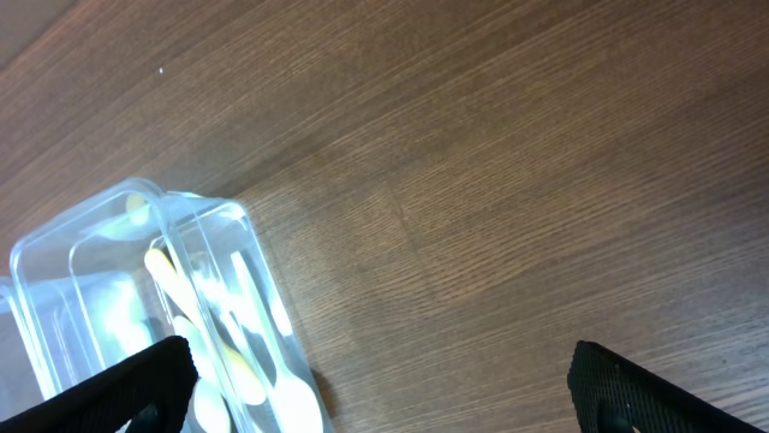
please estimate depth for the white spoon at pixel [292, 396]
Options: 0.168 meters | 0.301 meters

0.301 meters

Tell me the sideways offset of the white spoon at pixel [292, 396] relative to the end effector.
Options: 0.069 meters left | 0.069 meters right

0.069 meters left

